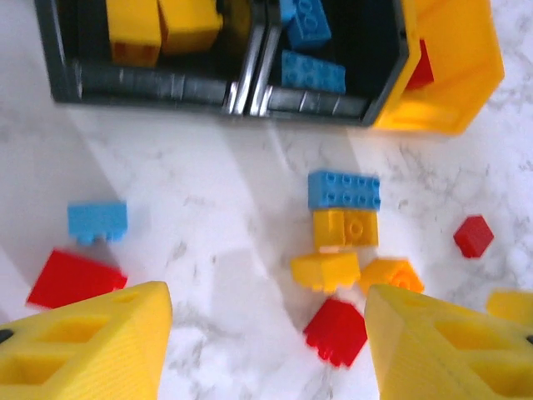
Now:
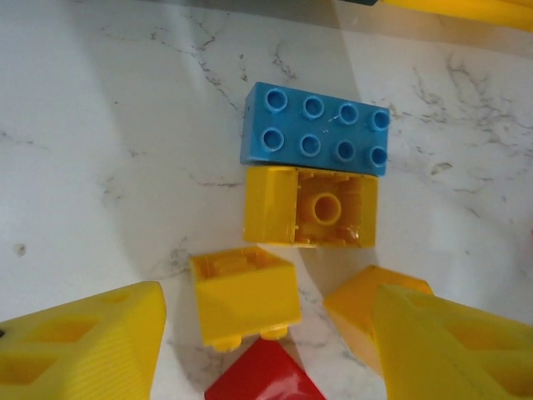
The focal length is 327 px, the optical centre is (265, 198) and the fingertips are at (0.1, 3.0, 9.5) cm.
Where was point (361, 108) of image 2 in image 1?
[367, 179]
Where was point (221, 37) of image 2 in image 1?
[293, 145]
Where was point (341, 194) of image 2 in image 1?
[361, 221]
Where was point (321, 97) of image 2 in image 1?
[349, 174]
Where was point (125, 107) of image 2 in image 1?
[253, 182]
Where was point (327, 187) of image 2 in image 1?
[355, 218]
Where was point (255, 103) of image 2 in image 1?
[321, 180]
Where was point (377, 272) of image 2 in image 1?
[380, 261]
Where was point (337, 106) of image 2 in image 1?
[357, 178]
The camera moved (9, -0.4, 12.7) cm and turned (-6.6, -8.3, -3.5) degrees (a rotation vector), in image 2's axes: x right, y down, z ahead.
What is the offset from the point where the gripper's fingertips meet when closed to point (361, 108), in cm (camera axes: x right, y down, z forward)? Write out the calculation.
In image 1: (367, 179)
Lens distortion: small
Corrected for the turn = (367, 179) rotated by (6.6, 8.3, 3.5) degrees = (426, 147)
Shift in x = 426 − 361 = 65 px
Pixels from centre = 426 − 265 = 161 px
Depth = (focal length × move right − pixels from centre × move ahead) / shift = (327 × 9 − 161 × 12.7) / 65 = (2943 − 2044.7) / 65 = 898.3 / 65 = 13.8 cm
Right of the camera = (x − centre x) × depth / focal length = (361 − 265) × 13.8 / 327 = 4.1 cm
Down from the camera = (y − centre y) × depth / focal length = (108 − 198) × 13.8 / 327 = -3.8 cm
Offset = (right, down, depth) − fingertips = (4.1, -3.8, 13.8) − (0.1, 3.0, 9.5) = (4.0, -6.8, 4.3) cm
Between the fingers? no
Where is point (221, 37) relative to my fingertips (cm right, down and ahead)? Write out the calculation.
In image 1: (293, 145)
Lens distortion: small
Corrected for the turn = (293, 145) rotated by (6.6, 8.3, 3.5) degrees = (348, 107)
Shift in x = 348 − 221 = 127 px
Pixels from centre = 348 − 265 = 83 px
Depth = (focal length × move right − pixels from centre × move ahead) / shift = (327 × 9 − 83 × 12.7) / 127 = (2943 − 1054.1) / 127 = 1888.9 / 127 = 14.9 cm
Right of the camera = (x − centre x) × depth / focal length = (221 − 265) × 14.9 / 327 = -2.0 cm
Down from the camera = (y − centre y) × depth / focal length = (37 − 198) × 14.9 / 327 = -7.3 cm
Offset = (right, down, depth) − fingertips = (-2.0, -7.3, 14.9) − (0.1, 3.0, 9.5) = (-2.1, -10.3, 5.4) cm
Between the fingers? no
